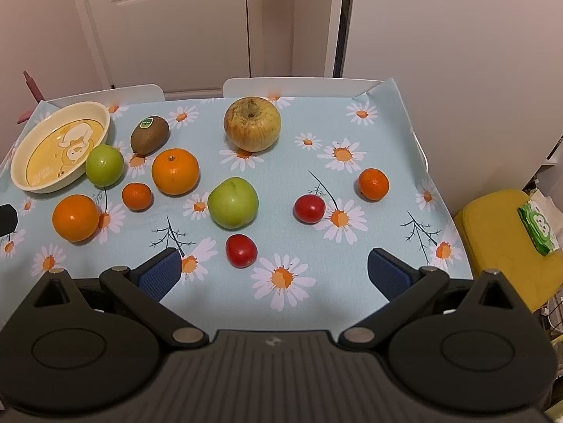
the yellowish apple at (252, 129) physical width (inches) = 2.8
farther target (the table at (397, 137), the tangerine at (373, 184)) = table
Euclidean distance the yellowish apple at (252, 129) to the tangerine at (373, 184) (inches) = 6.1
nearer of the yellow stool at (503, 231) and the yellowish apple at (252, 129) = yellowish apple
